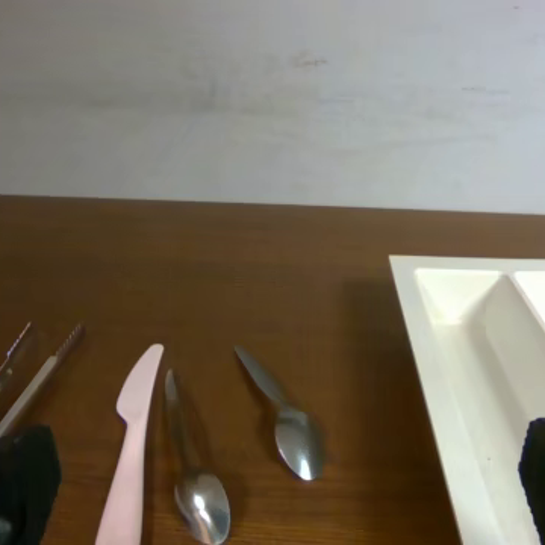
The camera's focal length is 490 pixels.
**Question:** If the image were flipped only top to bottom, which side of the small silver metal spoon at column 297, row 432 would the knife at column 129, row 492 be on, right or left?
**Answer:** left

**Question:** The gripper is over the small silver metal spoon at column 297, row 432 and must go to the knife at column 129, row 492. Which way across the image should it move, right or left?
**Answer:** left

